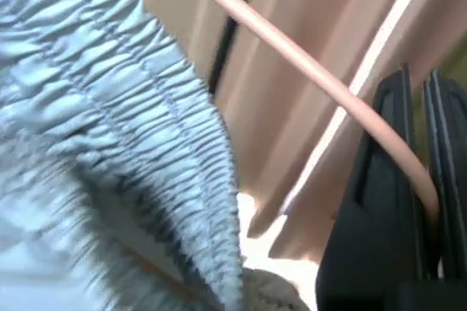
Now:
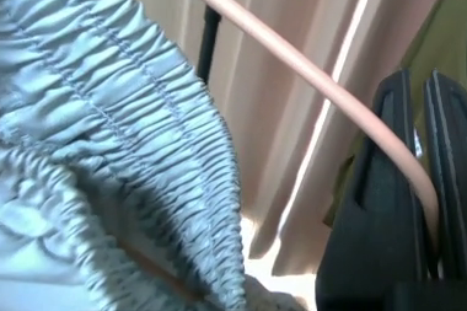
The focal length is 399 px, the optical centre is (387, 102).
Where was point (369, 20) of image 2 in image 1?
[411, 12]
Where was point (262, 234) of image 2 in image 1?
[263, 215]
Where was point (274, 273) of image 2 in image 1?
[271, 255]
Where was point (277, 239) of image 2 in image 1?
[278, 220]
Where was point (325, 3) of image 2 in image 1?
out of view
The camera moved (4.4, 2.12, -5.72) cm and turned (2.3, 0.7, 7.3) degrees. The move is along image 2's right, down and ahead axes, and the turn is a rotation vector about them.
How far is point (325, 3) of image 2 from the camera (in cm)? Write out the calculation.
Match in image 1: out of view, so can't triangulate
Depth by eye: about 67.6 cm
